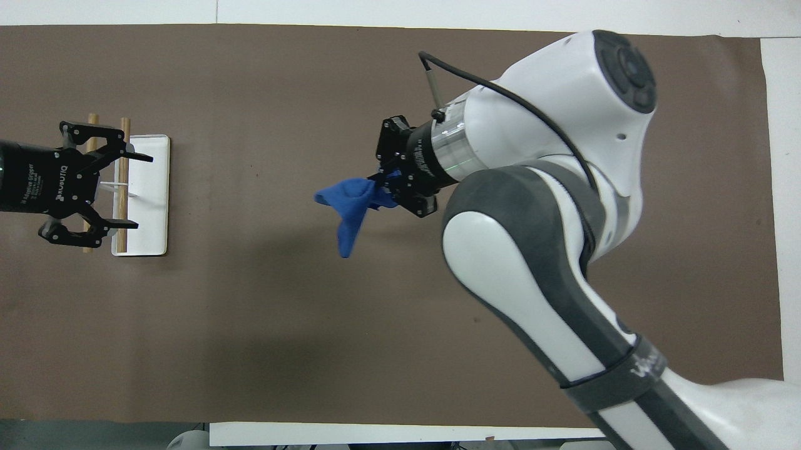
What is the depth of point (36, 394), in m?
0.815
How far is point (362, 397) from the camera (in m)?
0.819
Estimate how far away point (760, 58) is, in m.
0.883
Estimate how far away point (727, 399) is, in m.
0.261
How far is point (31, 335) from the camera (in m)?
0.828
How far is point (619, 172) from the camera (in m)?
0.318
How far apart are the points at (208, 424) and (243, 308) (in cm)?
22.4
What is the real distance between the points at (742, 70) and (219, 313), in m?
1.168
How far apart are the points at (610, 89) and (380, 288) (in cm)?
62.3
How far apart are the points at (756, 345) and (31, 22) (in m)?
1.614
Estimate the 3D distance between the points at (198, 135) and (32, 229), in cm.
37.6
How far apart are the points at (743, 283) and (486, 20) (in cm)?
73.9
